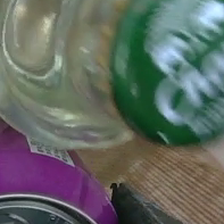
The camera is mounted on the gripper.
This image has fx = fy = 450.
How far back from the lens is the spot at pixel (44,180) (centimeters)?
10.8
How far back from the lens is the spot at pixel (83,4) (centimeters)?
8.2
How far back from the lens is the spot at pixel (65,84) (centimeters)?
8.8
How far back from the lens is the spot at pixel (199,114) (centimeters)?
6.5
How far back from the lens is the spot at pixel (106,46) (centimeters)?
6.7
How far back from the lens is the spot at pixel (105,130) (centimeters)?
9.5
